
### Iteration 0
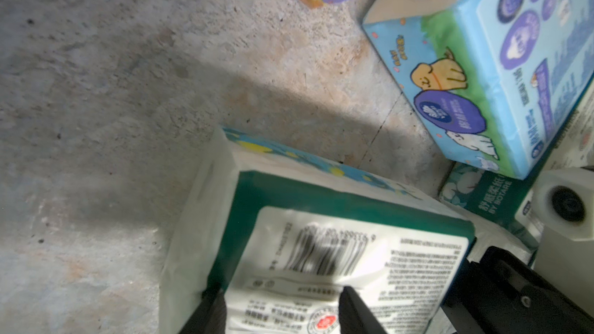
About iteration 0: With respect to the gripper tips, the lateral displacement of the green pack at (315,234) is 0.012 m to the right.

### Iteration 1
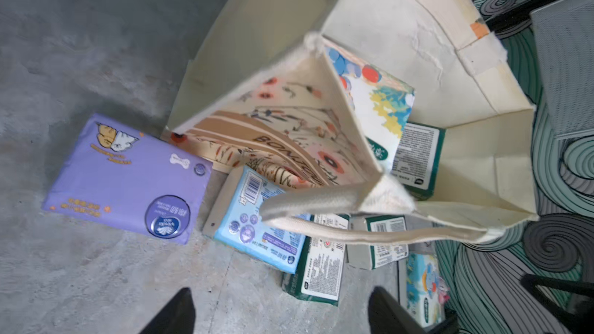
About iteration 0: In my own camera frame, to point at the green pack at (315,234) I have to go up.
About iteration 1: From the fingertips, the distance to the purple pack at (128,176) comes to 0.230 m.
